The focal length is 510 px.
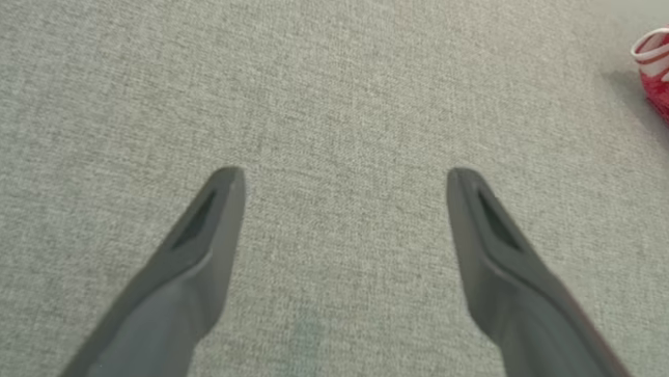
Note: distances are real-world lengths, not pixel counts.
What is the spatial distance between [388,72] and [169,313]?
0.480 ft

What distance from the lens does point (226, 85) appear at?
0.165 meters

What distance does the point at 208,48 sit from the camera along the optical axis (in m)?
0.168

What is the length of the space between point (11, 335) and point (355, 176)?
107mm

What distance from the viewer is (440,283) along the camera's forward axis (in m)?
0.172

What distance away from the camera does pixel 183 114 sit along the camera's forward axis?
0.509 feet

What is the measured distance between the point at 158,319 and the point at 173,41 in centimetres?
11.8

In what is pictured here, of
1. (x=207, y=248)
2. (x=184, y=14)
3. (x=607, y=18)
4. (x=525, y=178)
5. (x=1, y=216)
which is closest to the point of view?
(x=207, y=248)

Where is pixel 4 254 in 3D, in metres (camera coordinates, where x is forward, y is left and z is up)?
(0.125, 0.083, -0.017)

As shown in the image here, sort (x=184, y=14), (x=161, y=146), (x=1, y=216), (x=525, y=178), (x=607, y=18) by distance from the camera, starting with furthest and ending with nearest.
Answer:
(x=607, y=18) > (x=525, y=178) > (x=184, y=14) > (x=161, y=146) > (x=1, y=216)

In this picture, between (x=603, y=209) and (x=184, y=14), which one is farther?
(x=603, y=209)

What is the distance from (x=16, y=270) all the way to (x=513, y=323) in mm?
117

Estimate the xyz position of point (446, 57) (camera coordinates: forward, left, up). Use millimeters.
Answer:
(214, -48, 56)

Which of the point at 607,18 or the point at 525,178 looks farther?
the point at 607,18

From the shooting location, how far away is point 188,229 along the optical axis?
0.088 m

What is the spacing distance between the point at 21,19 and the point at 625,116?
10.41 inches

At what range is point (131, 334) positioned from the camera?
2.68 inches

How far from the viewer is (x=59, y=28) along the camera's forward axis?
15.0 centimetres

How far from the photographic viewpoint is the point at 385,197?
174 mm

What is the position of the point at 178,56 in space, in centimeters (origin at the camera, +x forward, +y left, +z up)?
(16.2, 5.0, 4.3)

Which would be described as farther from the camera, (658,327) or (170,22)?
(658,327)

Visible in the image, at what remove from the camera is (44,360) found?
124mm

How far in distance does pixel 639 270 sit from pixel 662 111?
101 millimetres
